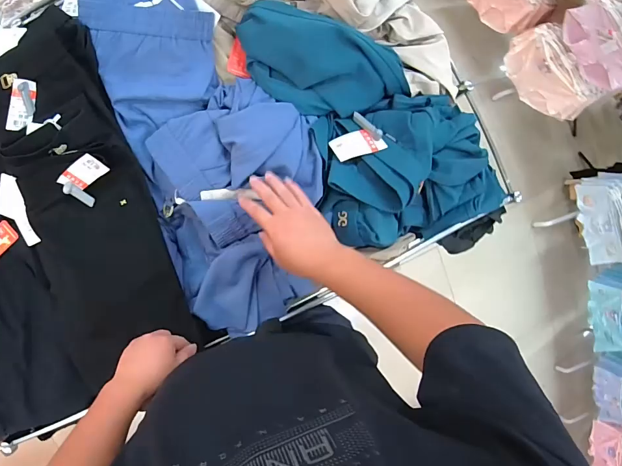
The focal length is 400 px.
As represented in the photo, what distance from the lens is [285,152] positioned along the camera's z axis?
0.615 metres

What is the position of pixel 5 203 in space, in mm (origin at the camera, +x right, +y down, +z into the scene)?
(-512, -73, 537)

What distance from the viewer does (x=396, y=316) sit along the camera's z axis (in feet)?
1.555

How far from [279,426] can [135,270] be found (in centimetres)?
43.0

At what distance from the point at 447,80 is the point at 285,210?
43.0 centimetres

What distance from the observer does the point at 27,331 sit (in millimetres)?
553

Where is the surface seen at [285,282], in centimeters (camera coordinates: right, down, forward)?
(-4.2, 8.2, 65.9)

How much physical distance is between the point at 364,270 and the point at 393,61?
37.2 centimetres

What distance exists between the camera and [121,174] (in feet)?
1.944

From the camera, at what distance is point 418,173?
0.642 m

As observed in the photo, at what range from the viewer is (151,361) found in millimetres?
480

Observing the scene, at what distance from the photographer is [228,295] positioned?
636mm

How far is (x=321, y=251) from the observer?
0.508 metres

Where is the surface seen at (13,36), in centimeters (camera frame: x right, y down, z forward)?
(-48.7, -38.1, 49.9)

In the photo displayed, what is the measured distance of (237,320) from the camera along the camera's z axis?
0.639 metres

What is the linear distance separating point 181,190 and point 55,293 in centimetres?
28.2
